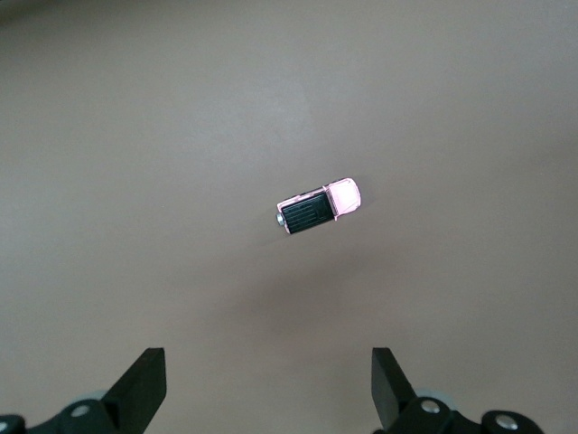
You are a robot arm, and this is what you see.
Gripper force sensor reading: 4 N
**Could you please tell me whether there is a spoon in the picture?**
No, there isn't.

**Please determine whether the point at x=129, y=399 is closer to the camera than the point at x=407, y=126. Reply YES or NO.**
YES.

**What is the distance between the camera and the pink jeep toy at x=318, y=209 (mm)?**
530

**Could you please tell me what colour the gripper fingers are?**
The gripper fingers are black.

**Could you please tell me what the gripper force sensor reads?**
The gripper force sensor reads 4 N.

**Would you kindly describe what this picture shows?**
A small pink and black toy vehicle sits on a plain greyish surface, with two gripper fingers visible at the bottom edge.

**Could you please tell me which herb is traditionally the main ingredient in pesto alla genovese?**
Basil.

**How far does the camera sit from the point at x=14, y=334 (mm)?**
586

